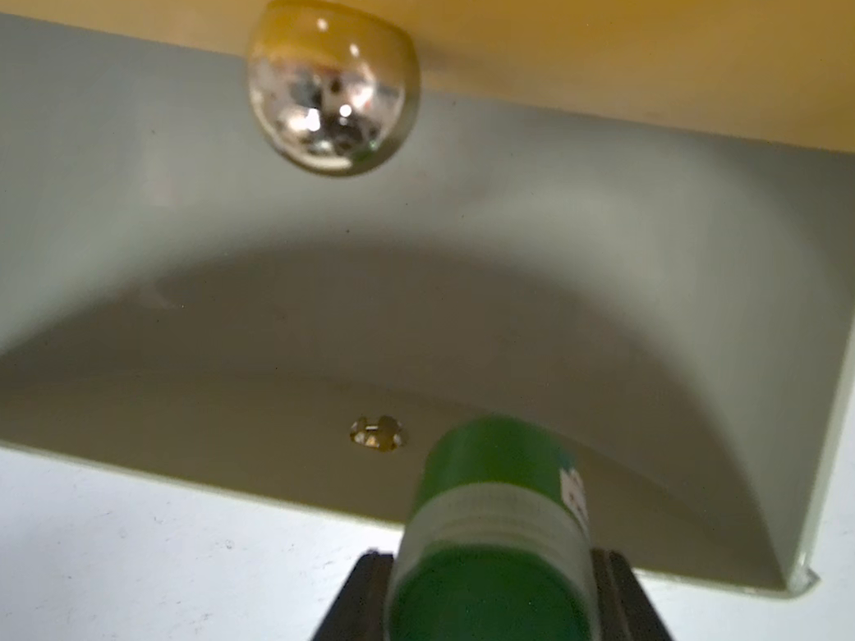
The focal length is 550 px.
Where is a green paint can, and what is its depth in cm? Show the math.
Location: (493, 620)
Endpoints: (394, 568), (591, 568)
Apparent size = 591 - 394 = 197 px
True size: about 2.8 cm
Depth = focal length * true size / apparent size = 550 * 2.8 / 197 = 7.8 cm
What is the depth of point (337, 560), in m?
0.24
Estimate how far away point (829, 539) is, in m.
0.23
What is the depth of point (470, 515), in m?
0.08
